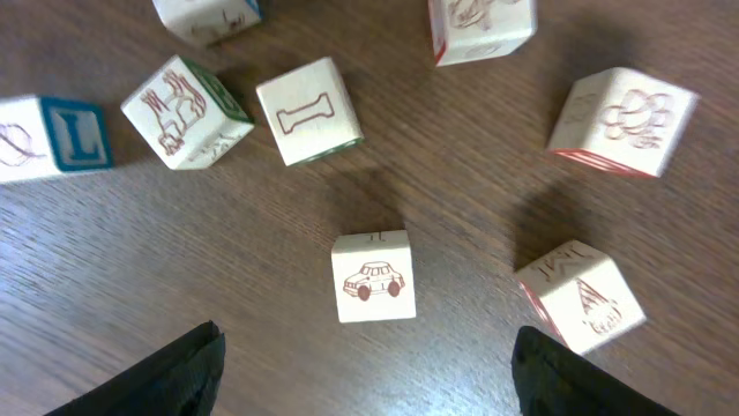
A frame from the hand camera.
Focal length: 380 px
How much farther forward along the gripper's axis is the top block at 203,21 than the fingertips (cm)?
9.2 cm.

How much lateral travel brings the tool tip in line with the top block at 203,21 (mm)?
65 mm left.

